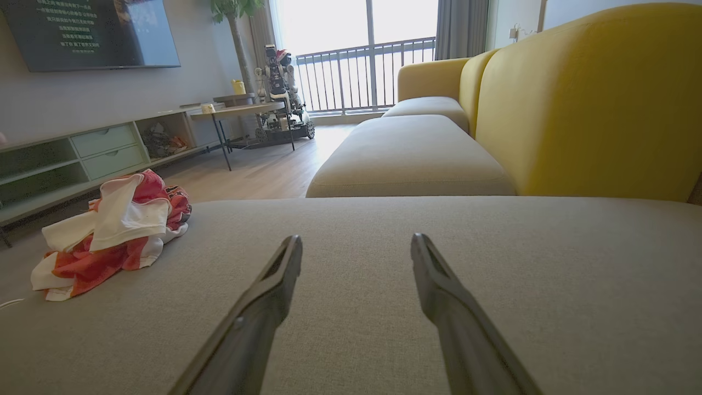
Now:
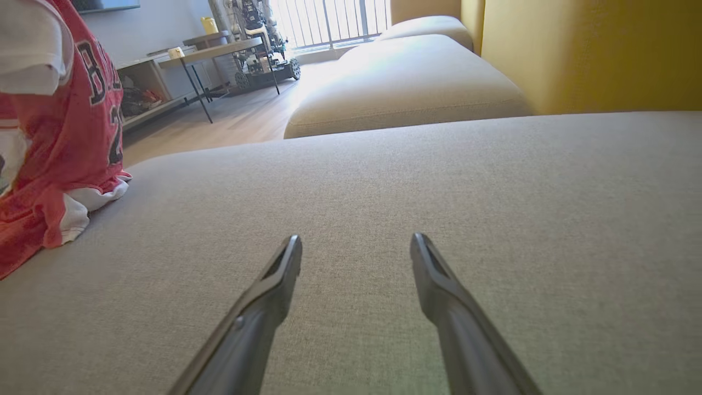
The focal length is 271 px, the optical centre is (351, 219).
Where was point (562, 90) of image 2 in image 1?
[536, 175]
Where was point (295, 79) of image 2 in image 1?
[309, 138]
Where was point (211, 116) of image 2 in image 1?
[231, 164]
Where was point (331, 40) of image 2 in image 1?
[344, 108]
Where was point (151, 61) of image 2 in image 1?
[184, 113]
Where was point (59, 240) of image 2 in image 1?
[137, 264]
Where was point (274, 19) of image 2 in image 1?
[296, 87]
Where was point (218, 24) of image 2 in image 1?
[246, 87]
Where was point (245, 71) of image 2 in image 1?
[265, 128]
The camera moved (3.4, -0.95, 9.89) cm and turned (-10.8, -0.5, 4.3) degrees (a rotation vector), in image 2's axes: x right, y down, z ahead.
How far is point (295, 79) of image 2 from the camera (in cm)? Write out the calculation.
Same point in image 1: (309, 138)
Lens distortion: small
With the camera's turn undone = (309, 138) rotated by (10.8, 0.5, -4.3) degrees = (300, 82)
Shift in x = 300 − 295 = 5 px, too small to triangulate
Estimated depth ≈ 291.7 cm
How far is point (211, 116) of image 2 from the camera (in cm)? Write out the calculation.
Same point in image 1: (231, 164)
Lens distortion: small
With the camera's turn undone = (231, 164) rotated by (10.8, 0.5, -4.3) degrees = (221, 118)
Shift in x = 221 − 211 = 10 px
Pixels from centre = 221 − 351 = -130 px
Depth = (focal length × move right − pixels from centre × move ahead) / shift = (271 × 3.4 − (-130) × 9.89) / 10 = (921.4 − (-1285.7)) / 10 = 2207.1 / 10 = 220.7 cm
